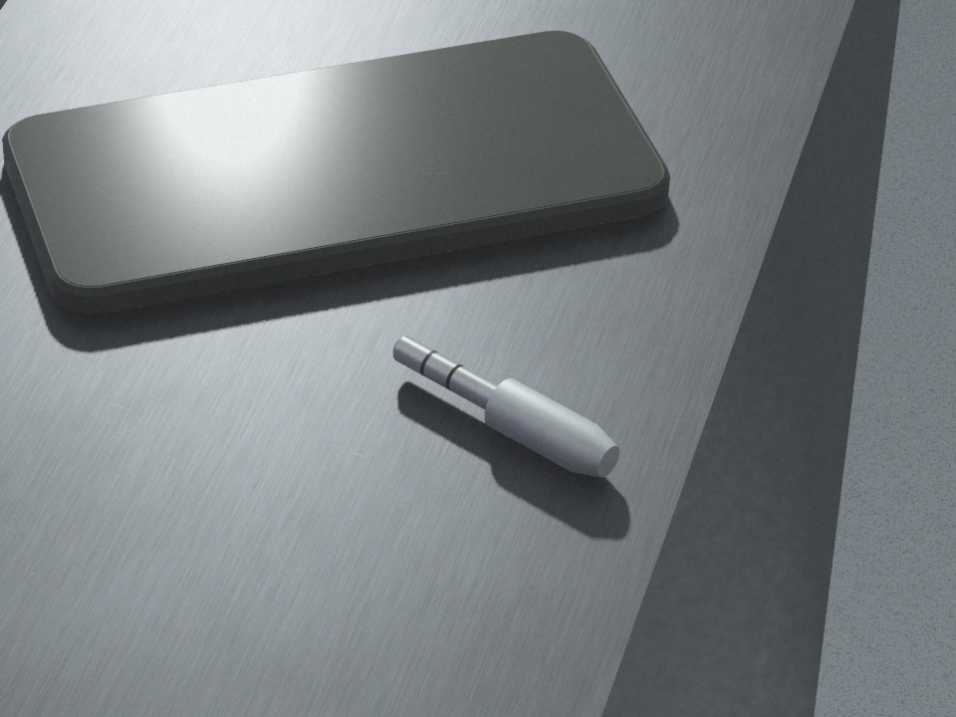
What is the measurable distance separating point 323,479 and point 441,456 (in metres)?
0.03

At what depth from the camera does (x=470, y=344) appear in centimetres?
78.6

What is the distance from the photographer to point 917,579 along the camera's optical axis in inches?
107.98

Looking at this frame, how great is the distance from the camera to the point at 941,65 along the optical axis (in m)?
3.30

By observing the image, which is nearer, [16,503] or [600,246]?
[16,503]

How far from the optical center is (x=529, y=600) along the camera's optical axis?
28.37 inches

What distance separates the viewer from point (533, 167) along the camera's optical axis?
0.82 metres

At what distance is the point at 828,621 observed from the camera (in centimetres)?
270.2

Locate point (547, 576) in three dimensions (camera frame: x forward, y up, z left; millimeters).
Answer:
(727, -47, -15)

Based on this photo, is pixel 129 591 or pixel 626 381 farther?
pixel 626 381

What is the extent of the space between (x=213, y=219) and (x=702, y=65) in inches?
5.70

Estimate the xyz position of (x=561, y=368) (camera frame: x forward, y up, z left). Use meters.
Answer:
(0.780, -0.002, -0.019)

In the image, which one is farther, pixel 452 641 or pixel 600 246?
pixel 600 246

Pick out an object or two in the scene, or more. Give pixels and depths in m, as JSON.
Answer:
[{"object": "phone", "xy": [328, 170], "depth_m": 0.823}]

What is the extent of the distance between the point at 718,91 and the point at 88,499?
216mm

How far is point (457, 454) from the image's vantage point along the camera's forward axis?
2.481 ft

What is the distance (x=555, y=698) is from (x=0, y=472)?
0.14 metres

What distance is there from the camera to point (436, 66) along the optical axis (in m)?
0.86
